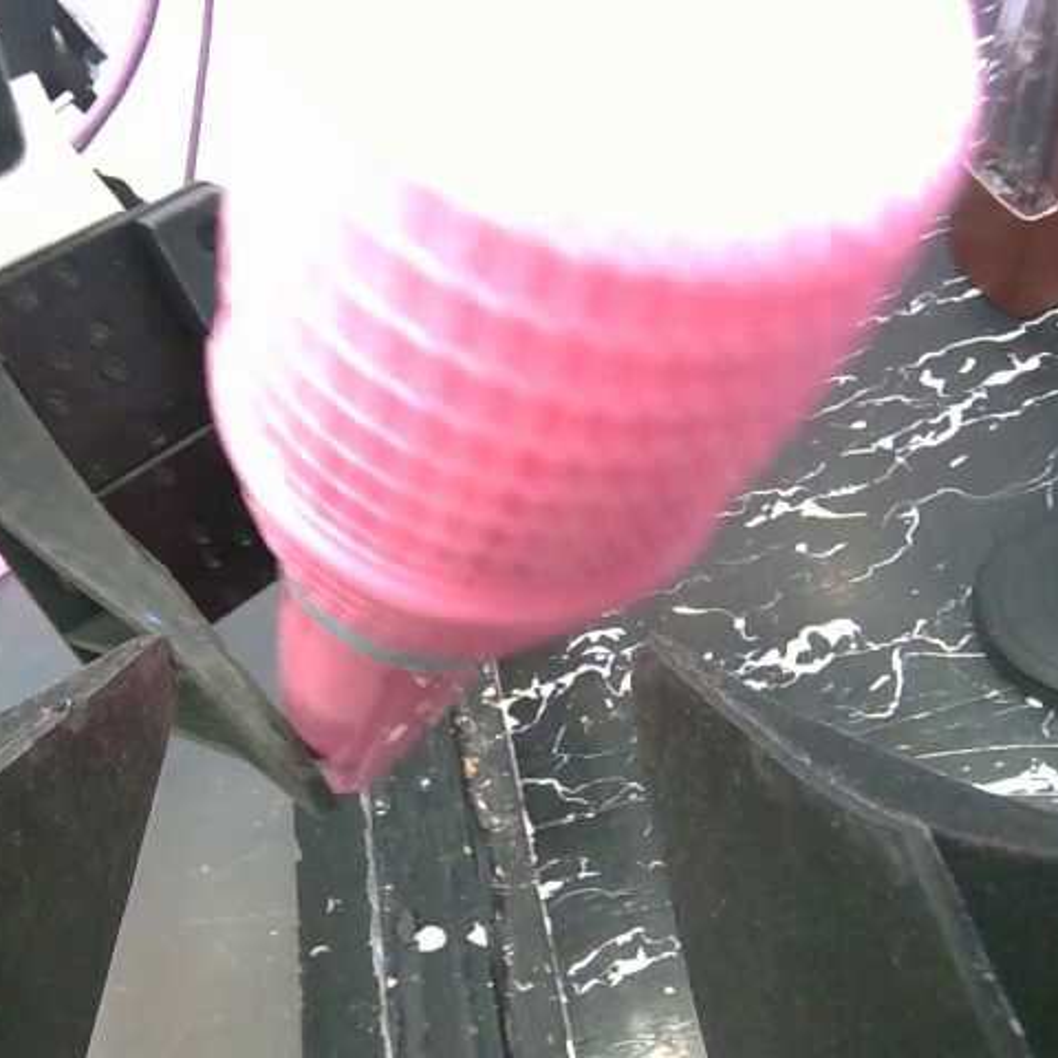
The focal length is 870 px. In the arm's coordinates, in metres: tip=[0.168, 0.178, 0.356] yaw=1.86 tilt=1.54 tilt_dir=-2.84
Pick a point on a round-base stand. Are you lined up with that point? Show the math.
Round-base stand: at (1048, 633)
Spot straight below the gripper: (752, 1003)
Offset right in the picture: about 0.170 m
Offset up in the picture: about 0.135 m
Picture right, in the arm's axes = (cos(yaw), sin(yaw)) = (cos(1.86), sin(1.86)) = (-0.285, 0.958)
Picture up, in the arm's axes = (-sin(yaw), cos(yaw)) = (-0.958, -0.285)
Move = offset right * picture right + offset up * picture up = 0.170 * (-0.285, 0.958) + 0.135 * (-0.958, -0.285) = (-0.178, 0.124) m
New position = tip + move = (0.168, 0.178) + (-0.178, 0.124) = (-0.010, 0.302) m
Distance to move = sqrt((-0.178)^2 + 0.124^2) = 0.217 m
Lined up (within 0.02 m)? 0.217 >= 0.02, so no
